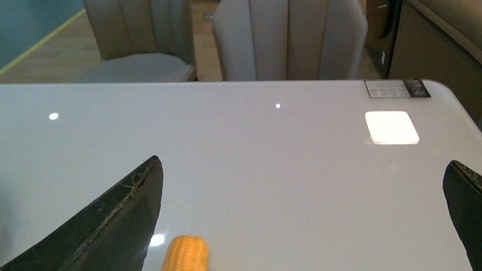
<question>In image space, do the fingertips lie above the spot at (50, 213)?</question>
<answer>Yes</answer>
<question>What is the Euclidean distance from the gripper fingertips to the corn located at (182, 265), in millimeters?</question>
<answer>Around 349 mm</answer>
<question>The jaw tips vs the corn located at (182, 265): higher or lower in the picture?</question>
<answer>Higher</answer>
